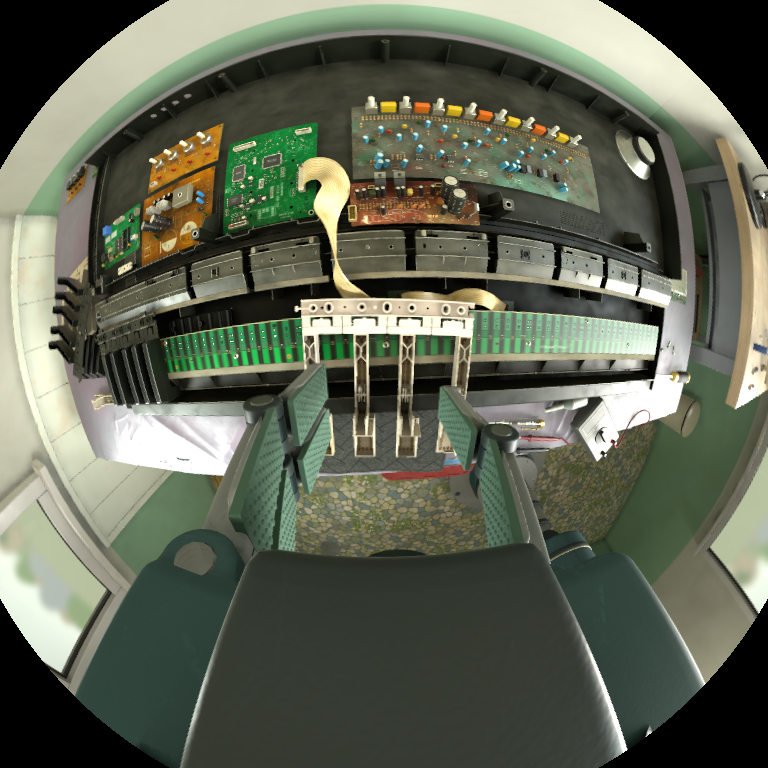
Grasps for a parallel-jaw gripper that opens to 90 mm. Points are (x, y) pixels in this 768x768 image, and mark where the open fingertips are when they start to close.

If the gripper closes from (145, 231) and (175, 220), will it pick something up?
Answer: Yes

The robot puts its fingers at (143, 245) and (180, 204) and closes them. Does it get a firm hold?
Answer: Yes

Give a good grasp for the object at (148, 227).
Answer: [[145, 237], [176, 211]]

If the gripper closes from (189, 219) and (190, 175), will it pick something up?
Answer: Yes

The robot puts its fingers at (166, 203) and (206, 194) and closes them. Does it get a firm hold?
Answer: No

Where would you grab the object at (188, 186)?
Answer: [[184, 223], [186, 175]]

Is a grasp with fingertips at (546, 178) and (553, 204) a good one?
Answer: No

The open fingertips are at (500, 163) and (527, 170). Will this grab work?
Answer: No

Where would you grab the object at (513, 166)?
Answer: [[511, 154], [517, 179]]

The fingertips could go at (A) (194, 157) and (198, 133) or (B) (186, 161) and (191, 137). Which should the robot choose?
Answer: B

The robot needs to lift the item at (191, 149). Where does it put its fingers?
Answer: [[180, 159], [199, 136]]

